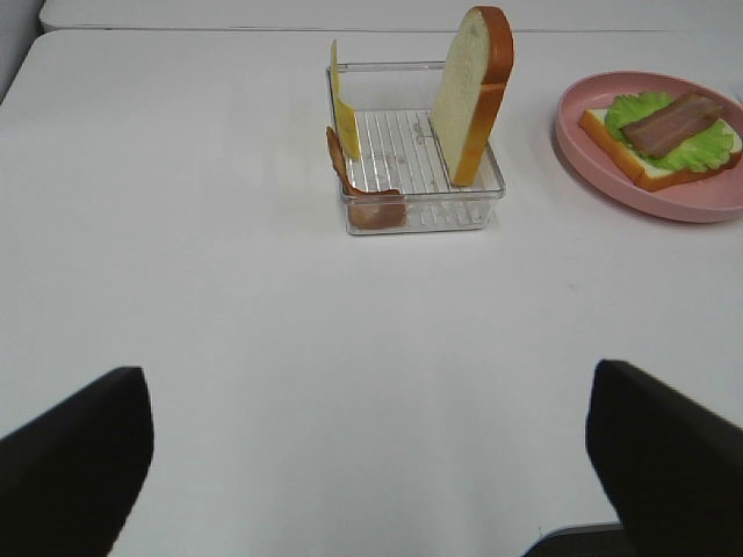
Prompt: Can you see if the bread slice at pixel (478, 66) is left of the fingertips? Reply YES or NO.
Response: NO

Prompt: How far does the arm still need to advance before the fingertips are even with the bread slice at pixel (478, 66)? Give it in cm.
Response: 38.1

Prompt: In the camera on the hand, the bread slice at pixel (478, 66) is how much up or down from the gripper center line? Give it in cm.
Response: 4.9 up

